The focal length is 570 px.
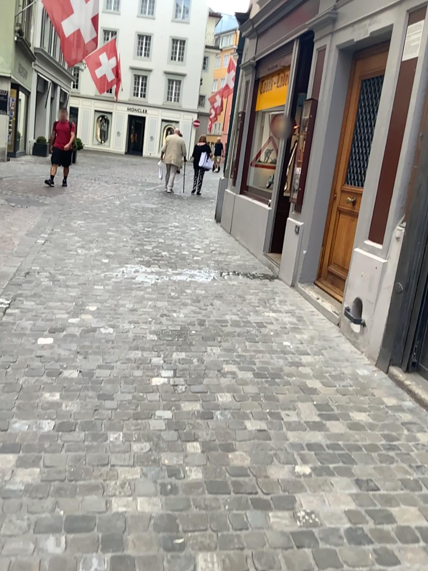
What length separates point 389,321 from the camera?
3.72 metres

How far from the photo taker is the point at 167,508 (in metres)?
2.20

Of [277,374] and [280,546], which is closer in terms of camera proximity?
[280,546]

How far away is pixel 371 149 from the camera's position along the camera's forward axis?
4.12 meters

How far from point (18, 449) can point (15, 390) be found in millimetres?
605

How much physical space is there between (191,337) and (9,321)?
4.24ft

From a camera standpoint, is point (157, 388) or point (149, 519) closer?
point (149, 519)

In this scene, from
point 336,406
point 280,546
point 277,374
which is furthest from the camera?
point 277,374

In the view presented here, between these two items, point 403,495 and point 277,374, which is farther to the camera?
point 277,374

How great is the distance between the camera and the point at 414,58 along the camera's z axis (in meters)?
3.76

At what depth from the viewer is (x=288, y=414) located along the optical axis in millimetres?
3055

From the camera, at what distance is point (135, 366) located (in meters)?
3.49

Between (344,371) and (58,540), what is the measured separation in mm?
2280

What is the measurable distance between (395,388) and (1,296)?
3.01 metres

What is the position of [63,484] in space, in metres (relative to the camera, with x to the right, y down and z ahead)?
(-0.60, 0.79, 2.28)

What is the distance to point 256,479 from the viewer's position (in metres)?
2.45

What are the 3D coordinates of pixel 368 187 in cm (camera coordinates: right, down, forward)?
(112, -71, 411)

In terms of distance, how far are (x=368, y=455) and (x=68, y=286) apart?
3.09 meters

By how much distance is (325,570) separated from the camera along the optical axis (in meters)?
1.96

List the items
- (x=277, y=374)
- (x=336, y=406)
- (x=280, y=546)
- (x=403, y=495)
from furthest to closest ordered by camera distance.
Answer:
(x=277, y=374) → (x=336, y=406) → (x=403, y=495) → (x=280, y=546)

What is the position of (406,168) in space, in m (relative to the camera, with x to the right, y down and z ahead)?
(1.24, -0.76, 3.66)

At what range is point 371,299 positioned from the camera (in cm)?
398

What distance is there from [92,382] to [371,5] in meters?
3.62
